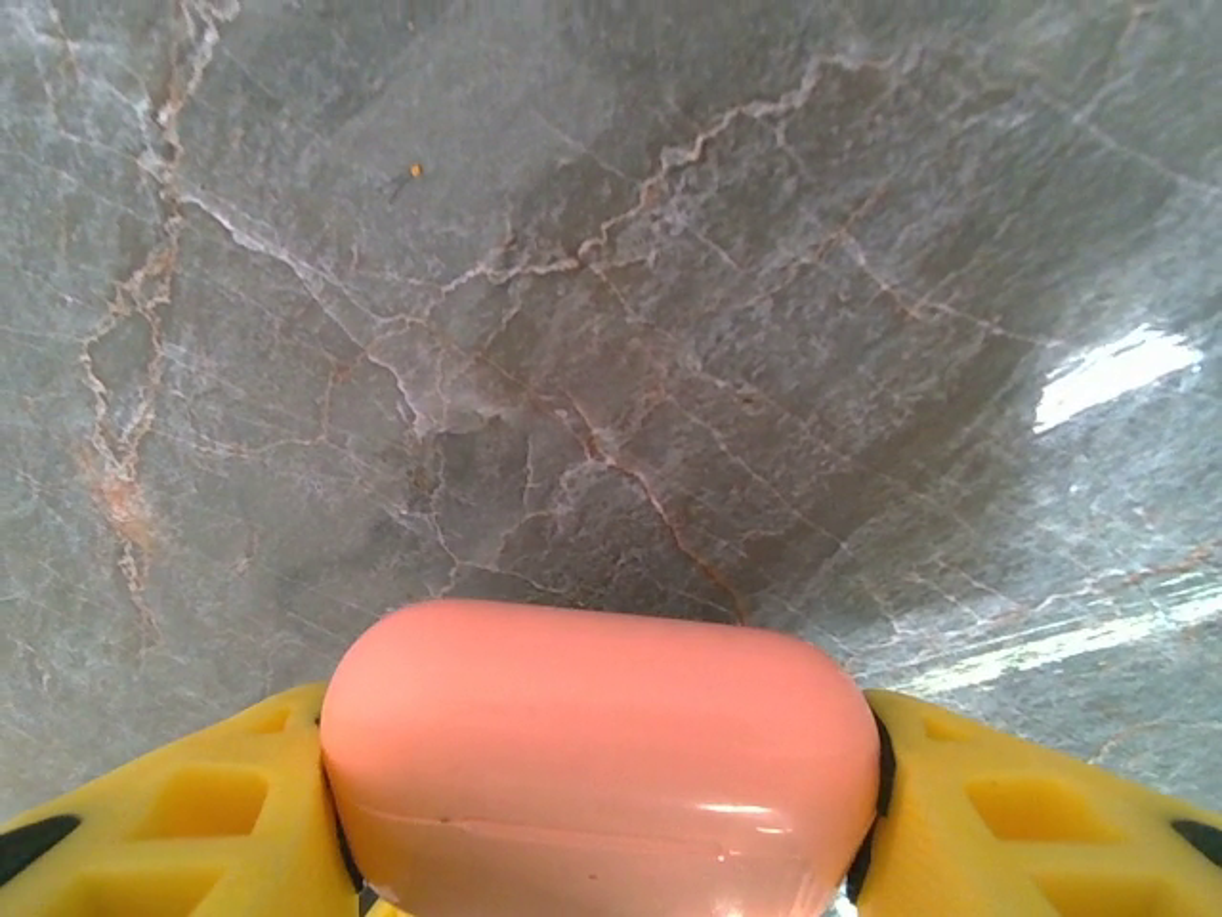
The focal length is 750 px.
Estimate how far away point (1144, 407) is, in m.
0.08
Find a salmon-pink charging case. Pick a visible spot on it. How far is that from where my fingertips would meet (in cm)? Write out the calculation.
Where the fingertips would meet: pixel (621, 733), depth ≈ 9.3 cm
Salmon-pink charging case: pixel (531, 763), depth ≈ 6.8 cm
Forward = object depth − fingertip depth = 6.8 − 9.3 = -2.5 cm
Right of the fingertips ≈ -0.8 cm
Down from the fingertips ≈ -0.7 cm
Distance = √(forward² + right² + down²) = √((-2.5)² + (-0.8)² + (-0.7)²) = 2.7 cm
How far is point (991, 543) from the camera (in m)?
0.09
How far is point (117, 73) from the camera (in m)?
0.08
